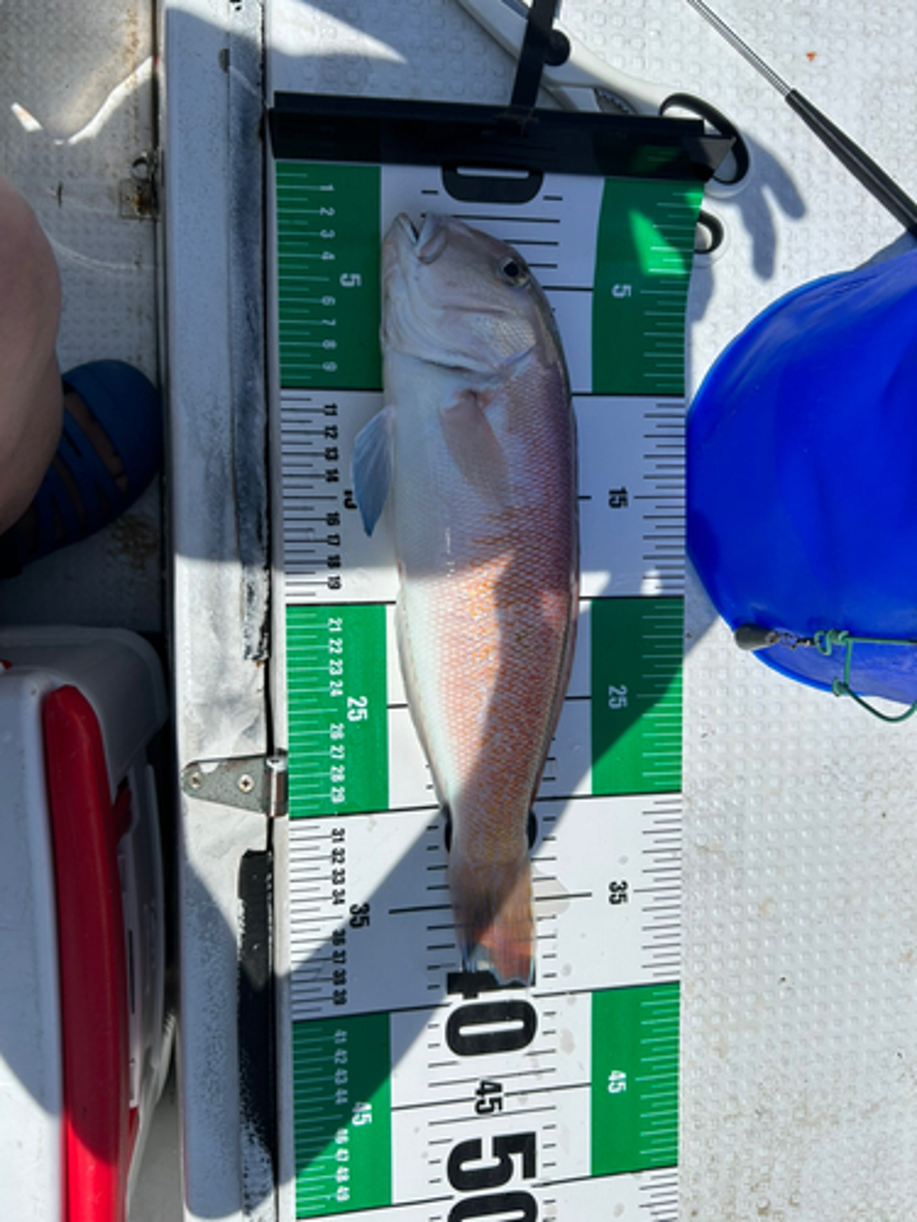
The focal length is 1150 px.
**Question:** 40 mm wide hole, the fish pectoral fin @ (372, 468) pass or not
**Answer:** yes

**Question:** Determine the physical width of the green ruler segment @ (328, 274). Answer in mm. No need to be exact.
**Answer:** 48 mm

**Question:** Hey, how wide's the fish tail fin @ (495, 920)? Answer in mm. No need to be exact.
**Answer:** 36 mm

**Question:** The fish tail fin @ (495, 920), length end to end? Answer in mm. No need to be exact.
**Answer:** 60 mm

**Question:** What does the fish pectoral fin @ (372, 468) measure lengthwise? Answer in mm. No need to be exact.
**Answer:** 58 mm

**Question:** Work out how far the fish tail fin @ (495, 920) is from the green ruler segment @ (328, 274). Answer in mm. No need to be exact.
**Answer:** 318 mm

